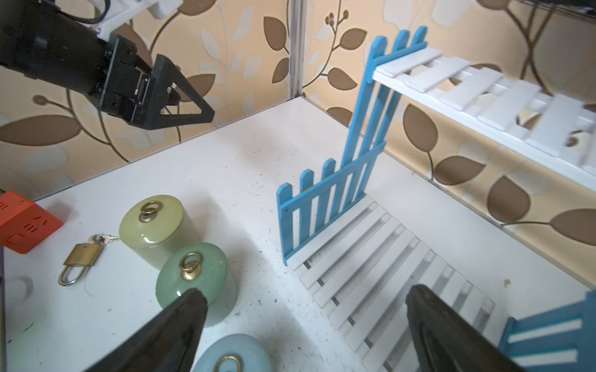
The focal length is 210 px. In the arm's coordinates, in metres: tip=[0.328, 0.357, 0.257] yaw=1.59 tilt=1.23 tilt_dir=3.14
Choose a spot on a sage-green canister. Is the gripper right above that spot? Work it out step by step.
Sage-green canister: pixel (158, 230)
Spot straight below the gripper: (291, 363)
Offset right in the image ≈ -0.187 m
Offset up in the image ≈ 0.120 m
Image right, in the arm's axes = (cos(yaw), sin(yaw)) = (cos(1.59), sin(1.59)) = (-0.019, 1.000)
Image up, in the arm's axes = (-sin(yaw), cos(yaw)) = (-1.000, -0.019)
Move = offset right × image right + offset up × image up = -0.187 × (-0.019, 1.000) + 0.120 × (-1.000, -0.019) = (-0.116, -0.189) m
Target = tip + move = (0.328, 0.357) + (-0.116, -0.189) = (0.212, 0.168) m
Distance to move = √((-0.116)² + (-0.189)²) = 0.222 m
Lined up (within 0.02 m)? 0.222 ≥ 0.02, so no
